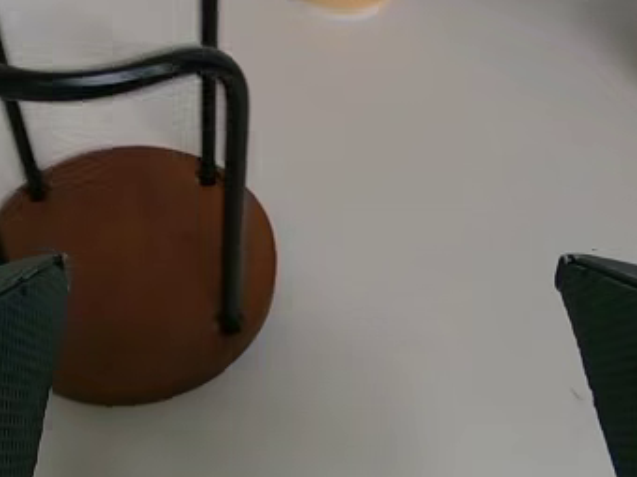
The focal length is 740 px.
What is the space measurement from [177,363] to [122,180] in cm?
8.1

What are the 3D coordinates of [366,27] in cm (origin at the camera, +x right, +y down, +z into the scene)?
(2.2, -10.2, 35.9)

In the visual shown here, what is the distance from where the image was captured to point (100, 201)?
26.5 cm

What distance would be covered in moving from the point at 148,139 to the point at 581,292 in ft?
0.733

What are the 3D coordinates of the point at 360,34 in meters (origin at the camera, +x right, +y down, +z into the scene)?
(0.019, -0.098, 0.355)

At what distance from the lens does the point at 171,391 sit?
224mm

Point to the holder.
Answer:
(124, 262)

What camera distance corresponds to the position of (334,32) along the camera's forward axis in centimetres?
35.5

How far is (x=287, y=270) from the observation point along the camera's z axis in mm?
262

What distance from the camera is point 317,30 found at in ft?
1.164

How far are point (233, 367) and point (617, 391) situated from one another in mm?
158

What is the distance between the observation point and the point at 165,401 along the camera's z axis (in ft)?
0.742

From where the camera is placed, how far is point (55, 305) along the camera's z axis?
0.096 meters

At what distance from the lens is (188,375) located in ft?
0.740

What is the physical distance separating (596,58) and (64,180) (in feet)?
0.818
